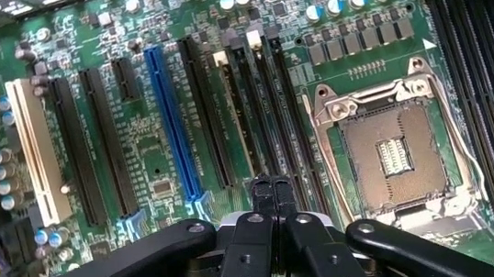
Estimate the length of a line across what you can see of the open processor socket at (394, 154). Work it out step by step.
True size: about 7.7 cm
Opposite edges: (328, 175), (461, 135)
Size in the image = sqrt((461 - 328)^2 + (175 - 135)^2) = 139 px
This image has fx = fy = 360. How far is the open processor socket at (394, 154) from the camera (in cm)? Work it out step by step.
Distance from the camera = focal length * true size / size in the image = 360 * 7.7 / 139 = 19.9 cm
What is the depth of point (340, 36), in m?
0.209
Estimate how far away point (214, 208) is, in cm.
21.3
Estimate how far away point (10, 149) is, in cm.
22.0
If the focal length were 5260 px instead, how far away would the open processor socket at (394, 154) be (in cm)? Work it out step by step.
Distance from the camera = focal length * true size / size in the image = 5260 * 7.7 / 139 = 291.4 cm
